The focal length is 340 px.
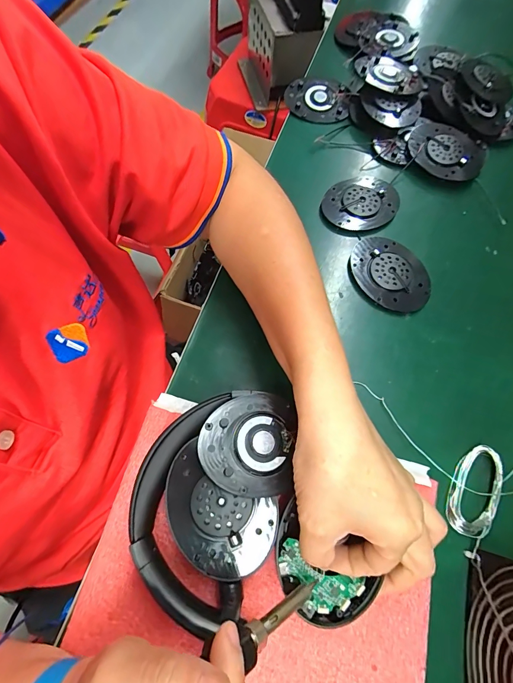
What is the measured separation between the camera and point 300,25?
25.26 inches

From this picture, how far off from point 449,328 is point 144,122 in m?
0.305

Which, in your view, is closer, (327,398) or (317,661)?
(327,398)

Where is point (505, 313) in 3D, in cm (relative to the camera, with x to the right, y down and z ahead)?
(24.6, -2.7, 33.4)

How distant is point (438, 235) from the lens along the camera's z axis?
0.357 m

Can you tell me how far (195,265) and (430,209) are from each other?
2.257 ft

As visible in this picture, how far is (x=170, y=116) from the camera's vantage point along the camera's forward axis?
22.1cm

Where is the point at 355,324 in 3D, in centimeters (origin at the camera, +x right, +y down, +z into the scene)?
(9.4, -1.7, 32.3)

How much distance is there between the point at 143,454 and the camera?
0.264m

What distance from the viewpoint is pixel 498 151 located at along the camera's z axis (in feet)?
1.322

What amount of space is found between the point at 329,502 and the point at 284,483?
0.055m

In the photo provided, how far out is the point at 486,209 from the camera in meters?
0.369

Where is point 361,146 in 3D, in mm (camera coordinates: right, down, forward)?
(125, -234, 405)

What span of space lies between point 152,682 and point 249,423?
138mm

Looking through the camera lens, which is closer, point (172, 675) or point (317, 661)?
point (172, 675)

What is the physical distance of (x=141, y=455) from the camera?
26.4 cm

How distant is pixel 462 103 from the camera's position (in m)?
0.390

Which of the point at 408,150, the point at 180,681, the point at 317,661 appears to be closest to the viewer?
the point at 180,681

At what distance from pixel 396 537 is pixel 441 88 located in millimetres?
471

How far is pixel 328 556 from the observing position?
197 mm

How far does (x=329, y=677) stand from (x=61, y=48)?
39.6cm

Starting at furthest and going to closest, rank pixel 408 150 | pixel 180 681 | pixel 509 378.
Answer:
1. pixel 408 150
2. pixel 509 378
3. pixel 180 681
